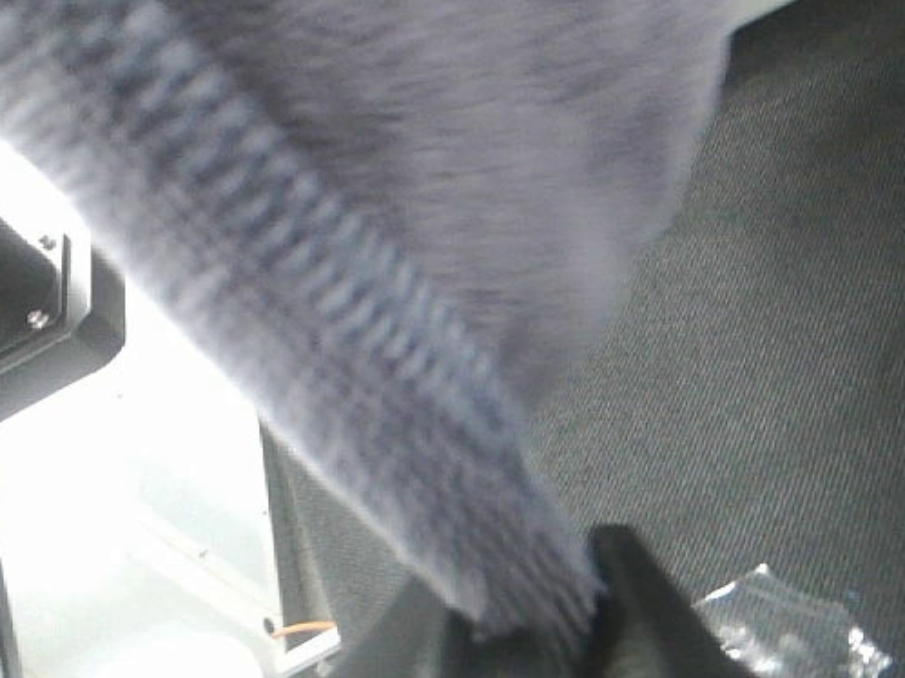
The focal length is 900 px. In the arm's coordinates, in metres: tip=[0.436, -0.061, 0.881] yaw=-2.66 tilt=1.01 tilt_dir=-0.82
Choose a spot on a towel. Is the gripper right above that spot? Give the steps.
Towel: pixel (314, 173)
Spot straight below the gripper: (531, 593)
Offset right in the image ≈ -0.003 m
Offset up in the image ≈ 0.027 m
Image right, in the arm's axes = (cos(yaw), sin(yaw)) = (cos(-2.66), sin(-2.66)) = (-0.886, -0.463)
Image up, in the arm's axes = (-sin(yaw), cos(yaw)) = (0.463, -0.886)
Move = offset right · image right + offset up · image up = -0.003 · (-0.886, -0.463) + 0.027 · (0.463, -0.886) = (0.015, -0.023) m
Goal = tip + move = (0.436, -0.061) + (0.015, -0.023) = (0.451, -0.084) m
Length of the move = √(0.015² + (-0.023)²) = 0.027 m
Lined up (within 0.02 m)? 0.027 ≥ 0.02, so no
